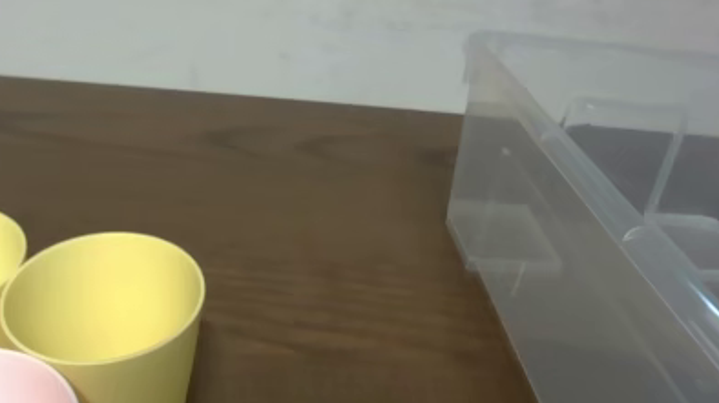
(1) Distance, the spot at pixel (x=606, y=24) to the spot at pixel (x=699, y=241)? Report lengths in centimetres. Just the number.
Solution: 24.2
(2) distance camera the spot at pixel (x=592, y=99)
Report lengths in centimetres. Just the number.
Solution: 44.3
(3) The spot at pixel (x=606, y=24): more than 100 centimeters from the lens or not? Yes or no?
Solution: no
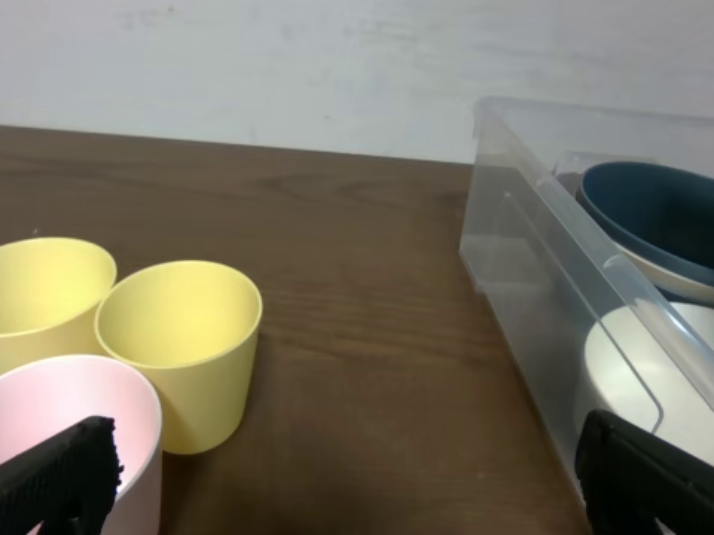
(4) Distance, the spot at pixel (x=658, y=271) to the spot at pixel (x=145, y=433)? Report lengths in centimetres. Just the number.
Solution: 30.6
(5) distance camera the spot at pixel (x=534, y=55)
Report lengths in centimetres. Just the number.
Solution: 55.6
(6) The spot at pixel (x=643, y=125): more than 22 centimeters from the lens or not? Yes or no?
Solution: yes
